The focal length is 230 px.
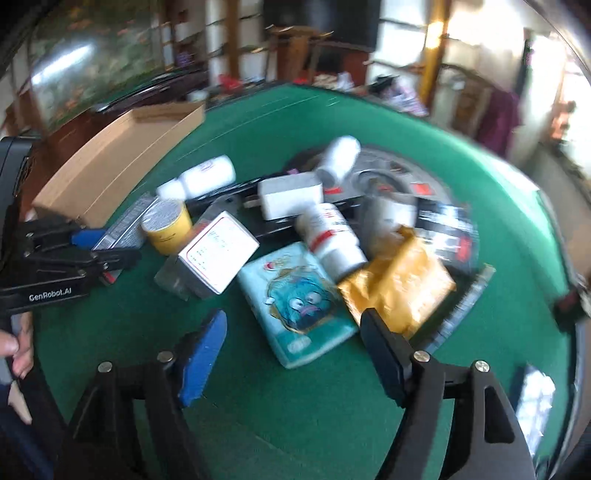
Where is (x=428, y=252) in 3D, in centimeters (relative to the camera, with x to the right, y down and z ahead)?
(8.7, 0.1, 12.8)

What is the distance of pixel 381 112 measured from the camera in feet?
1.472

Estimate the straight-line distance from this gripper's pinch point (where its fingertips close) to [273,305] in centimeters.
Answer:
1.4

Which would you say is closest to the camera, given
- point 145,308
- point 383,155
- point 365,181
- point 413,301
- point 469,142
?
point 413,301

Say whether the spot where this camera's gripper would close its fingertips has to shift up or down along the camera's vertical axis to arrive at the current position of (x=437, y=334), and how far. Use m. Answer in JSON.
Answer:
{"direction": "down", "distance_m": 0.023}

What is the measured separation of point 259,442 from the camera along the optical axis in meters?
0.099

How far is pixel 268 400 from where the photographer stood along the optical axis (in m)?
0.117

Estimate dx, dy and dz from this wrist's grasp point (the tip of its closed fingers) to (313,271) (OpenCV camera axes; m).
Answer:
(0.012, -0.023, 0.020)

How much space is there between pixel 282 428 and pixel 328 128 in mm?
409

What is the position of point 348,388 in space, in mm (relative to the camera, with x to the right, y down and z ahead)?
(35, 87, 122)

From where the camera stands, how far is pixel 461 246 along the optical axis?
0.525 ft

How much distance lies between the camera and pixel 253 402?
0.382ft

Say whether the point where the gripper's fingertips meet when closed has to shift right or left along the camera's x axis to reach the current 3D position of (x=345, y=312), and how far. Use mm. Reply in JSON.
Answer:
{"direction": "right", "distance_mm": 31}

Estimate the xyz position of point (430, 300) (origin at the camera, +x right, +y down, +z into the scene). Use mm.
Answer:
(86, 31, 123)

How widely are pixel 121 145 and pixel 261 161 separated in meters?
0.296

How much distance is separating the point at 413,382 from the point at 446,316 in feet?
0.379

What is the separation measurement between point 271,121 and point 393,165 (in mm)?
228

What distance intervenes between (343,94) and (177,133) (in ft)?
1.548

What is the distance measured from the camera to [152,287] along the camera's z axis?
0.531ft

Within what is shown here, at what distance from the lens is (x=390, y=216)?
0.158m

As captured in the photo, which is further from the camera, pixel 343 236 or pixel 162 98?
pixel 162 98

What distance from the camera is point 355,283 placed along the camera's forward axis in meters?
0.132

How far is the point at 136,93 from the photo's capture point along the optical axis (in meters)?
0.993

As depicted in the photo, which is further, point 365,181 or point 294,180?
point 365,181

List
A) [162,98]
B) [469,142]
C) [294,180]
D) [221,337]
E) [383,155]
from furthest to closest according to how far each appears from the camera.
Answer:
[162,98] > [469,142] > [383,155] > [294,180] > [221,337]

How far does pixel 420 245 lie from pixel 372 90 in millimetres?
2016
